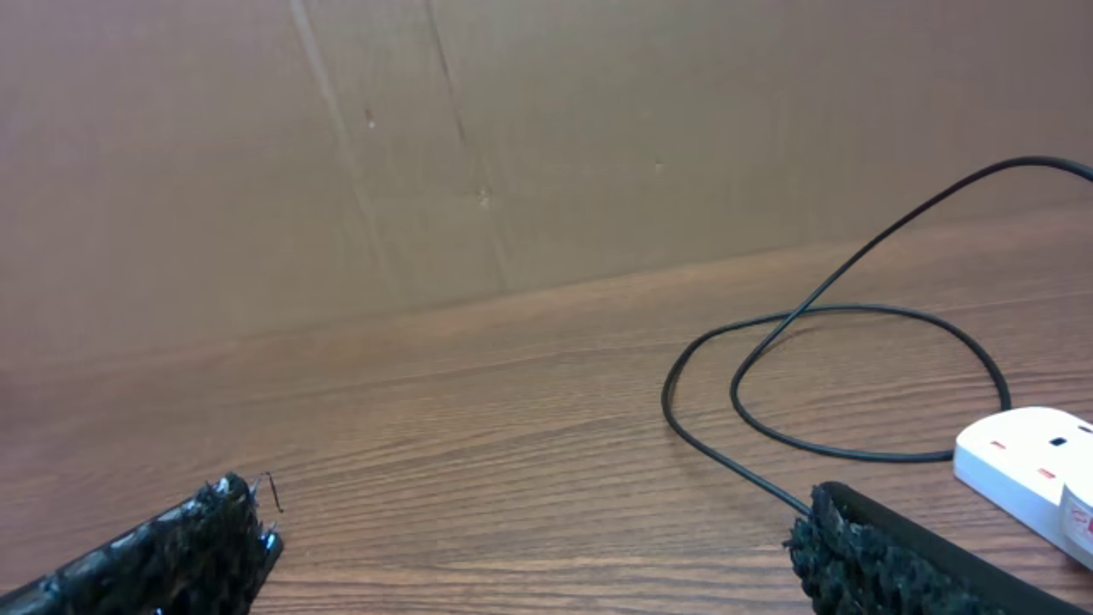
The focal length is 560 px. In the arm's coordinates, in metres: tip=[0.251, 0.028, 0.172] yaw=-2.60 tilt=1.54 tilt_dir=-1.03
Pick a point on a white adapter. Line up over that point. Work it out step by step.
White adapter: pixel (1022, 460)
Where the gripper would land: below the picture
Gap right in the picture ≈ 0.203 m
Gap up in the picture ≈ 0.140 m
Picture right, in the arm's axes = (cos(yaw), sin(yaw)) = (cos(-2.60), sin(-2.60)) = (-0.857, -0.516)
Picture up, in the arm's axes = (-sin(yaw), cos(yaw)) = (0.516, -0.857)
Move = gap right · picture right + gap up · picture up = 0.203 · (-0.857, -0.516) + 0.140 · (0.516, -0.857) = (-0.102, -0.225) m
New position = tip + move = (0.251, 0.028) + (-0.102, -0.225) = (0.149, -0.197) m
Distance to move = √((-0.102)² + (-0.225)²) = 0.247 m
Lined up before moving (within 0.02 m)? 0.247 ≥ 0.02, so no
